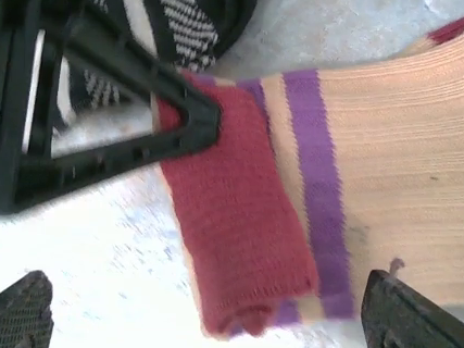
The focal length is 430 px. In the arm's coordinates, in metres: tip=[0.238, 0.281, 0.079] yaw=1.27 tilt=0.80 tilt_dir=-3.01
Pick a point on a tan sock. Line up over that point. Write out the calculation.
Tan sock: at (421, 172)
Going straight down, the gripper lands at: (255, 283)
Error right in the image: about 0.050 m
Error up in the image: about 0.034 m
Image right, in the arm's axes = (cos(yaw), sin(yaw)) = (cos(1.27), sin(1.27)) = (0.296, 0.955)
Image up, in the arm's axes = (-sin(yaw), cos(yaw)) = (-0.955, 0.296)
Move = error right * image right + error up * image up = 0.050 * (0.296, 0.955) + 0.034 * (-0.955, 0.296) = (-0.018, 0.058) m
New position = tip + move = (0.238, 0.281) + (-0.018, 0.058) = (0.220, 0.339) m
Distance to move = sqrt((-0.018)^2 + 0.058^2) = 0.061 m
Lined up before moving (within 0.02 m)? 0.061 >= 0.02, so no
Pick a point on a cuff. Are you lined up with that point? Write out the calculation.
Cuff: at (232, 206)
Going straight down, the gripper lands at: (255, 283)
Error right in the image: about -0.008 m
Error up in the image: about 0.024 m
Image right, in the arm's axes = (cos(yaw), sin(yaw)) = (cos(1.27), sin(1.27)) = (0.296, 0.955)
Image up, in the arm's axes = (-sin(yaw), cos(yaw)) = (-0.955, 0.296)
Move = error right * image right + error up * image up = -0.008 * (0.296, 0.955) + 0.024 * (-0.955, 0.296) = (-0.025, -0.001) m
New position = tip + move = (0.238, 0.281) + (-0.025, -0.001) = (0.213, 0.280) m
Distance to move = sqrt((-0.025)^2 + (-0.001)^2) = 0.025 m
Lined up (within 0.02 m)? 0.025 >= 0.02, so no
